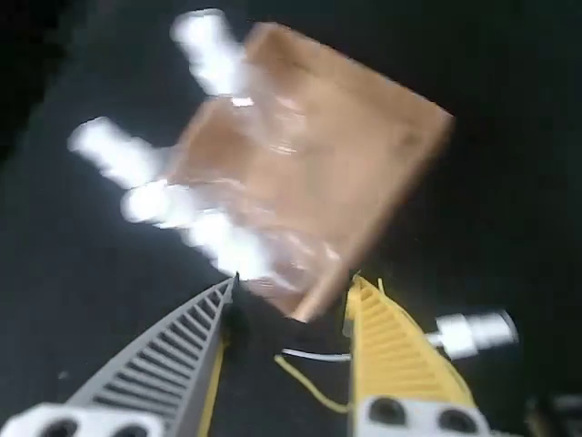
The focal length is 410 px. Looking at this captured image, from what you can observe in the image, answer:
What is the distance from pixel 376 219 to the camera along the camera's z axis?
0.268m

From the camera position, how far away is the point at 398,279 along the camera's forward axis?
0.298 m

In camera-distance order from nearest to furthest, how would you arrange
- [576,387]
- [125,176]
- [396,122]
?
1. [576,387]
2. [396,122]
3. [125,176]

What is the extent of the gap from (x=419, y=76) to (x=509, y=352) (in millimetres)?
205

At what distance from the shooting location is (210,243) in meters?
0.363

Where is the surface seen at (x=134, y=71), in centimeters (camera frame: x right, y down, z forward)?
(-15.6, -15.0, 43.7)

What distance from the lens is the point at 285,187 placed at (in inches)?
13.45

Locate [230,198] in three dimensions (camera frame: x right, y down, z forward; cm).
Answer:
(-4.4, -1.3, 35.9)

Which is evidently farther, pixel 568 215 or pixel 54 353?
pixel 54 353

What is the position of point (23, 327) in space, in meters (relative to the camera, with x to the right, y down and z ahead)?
(-0.283, 0.124, 0.452)

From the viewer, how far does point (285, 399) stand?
0.318m

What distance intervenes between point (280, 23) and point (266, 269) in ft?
0.718

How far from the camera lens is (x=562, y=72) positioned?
27.9cm

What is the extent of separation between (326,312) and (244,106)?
17.5 cm

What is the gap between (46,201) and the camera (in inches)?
18.19

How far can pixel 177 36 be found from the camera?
419mm

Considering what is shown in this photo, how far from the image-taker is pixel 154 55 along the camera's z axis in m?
0.428

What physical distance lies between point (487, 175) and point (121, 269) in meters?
0.331

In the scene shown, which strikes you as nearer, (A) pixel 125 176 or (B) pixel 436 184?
(B) pixel 436 184

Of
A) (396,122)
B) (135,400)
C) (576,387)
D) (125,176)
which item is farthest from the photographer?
(125,176)

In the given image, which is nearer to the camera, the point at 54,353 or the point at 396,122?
the point at 396,122

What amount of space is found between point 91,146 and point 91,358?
0.719 feet

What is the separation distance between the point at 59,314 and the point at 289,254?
268mm
